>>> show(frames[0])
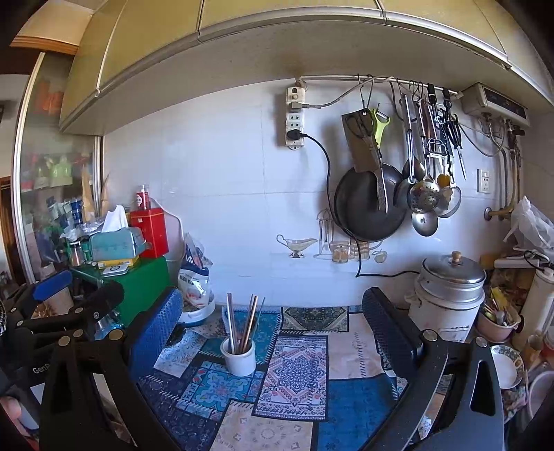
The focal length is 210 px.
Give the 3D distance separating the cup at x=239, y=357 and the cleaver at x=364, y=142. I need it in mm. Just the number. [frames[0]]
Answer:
642
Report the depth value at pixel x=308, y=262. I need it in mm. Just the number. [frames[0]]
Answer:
693
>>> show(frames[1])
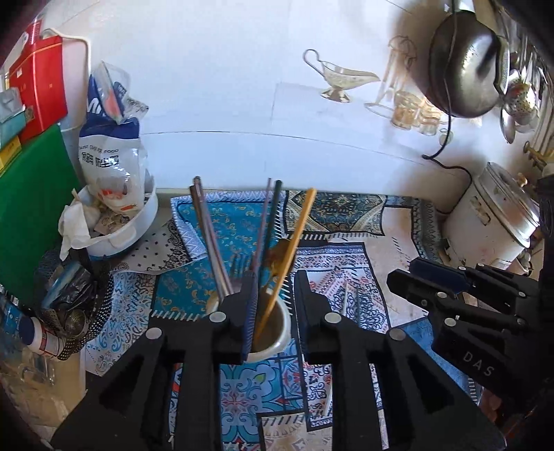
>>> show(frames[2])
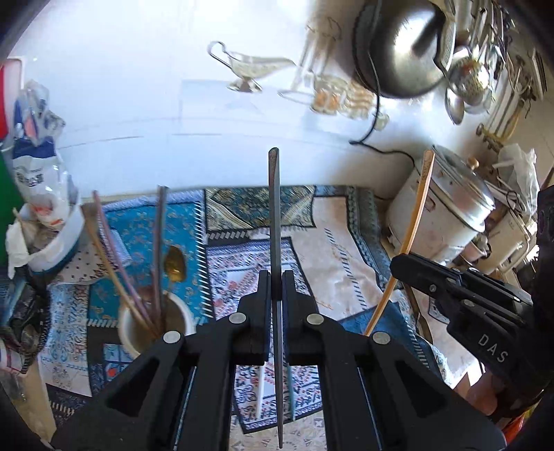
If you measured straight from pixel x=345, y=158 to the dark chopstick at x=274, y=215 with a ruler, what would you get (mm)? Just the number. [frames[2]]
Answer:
381
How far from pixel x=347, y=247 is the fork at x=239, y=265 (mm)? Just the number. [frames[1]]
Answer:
219
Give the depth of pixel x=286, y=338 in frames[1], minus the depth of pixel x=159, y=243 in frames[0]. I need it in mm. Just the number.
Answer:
-553
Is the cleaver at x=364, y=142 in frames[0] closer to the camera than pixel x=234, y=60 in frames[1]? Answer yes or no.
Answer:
No
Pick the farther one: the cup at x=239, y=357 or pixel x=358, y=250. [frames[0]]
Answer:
pixel x=358, y=250
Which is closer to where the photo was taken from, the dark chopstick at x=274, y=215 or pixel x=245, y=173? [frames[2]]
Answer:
dark chopstick at x=274, y=215
